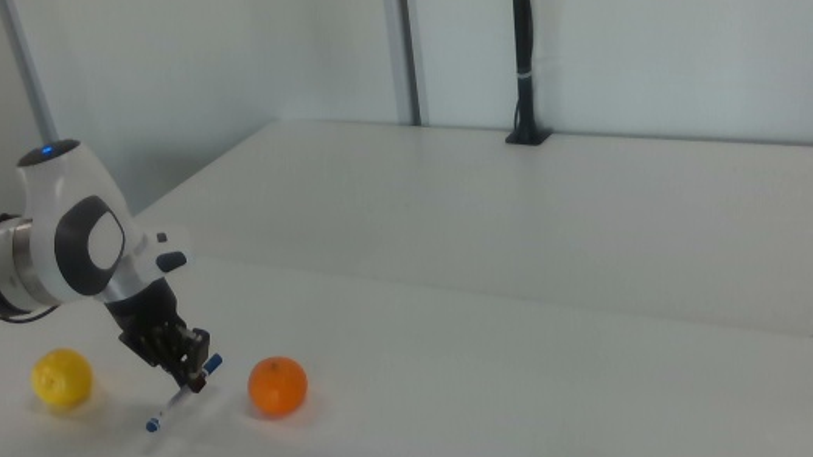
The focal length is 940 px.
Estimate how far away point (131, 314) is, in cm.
108.9
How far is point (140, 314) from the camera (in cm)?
109.1
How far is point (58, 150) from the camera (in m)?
0.975
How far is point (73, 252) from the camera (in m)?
0.930
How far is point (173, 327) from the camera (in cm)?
112.0
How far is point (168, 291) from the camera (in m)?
1.116
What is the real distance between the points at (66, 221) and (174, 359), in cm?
26.6
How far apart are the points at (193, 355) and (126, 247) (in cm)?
16.1
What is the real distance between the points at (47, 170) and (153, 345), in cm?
27.4
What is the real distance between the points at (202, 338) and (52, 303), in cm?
20.7
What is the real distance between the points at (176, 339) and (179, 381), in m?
0.092
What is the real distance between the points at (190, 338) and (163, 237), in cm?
12.6
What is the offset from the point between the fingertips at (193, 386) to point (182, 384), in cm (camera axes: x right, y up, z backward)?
-1.3, 0.2, 0.6
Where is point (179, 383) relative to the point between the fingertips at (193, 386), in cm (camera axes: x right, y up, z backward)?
-1.6, 0.5, 1.1
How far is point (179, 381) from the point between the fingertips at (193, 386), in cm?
2.0
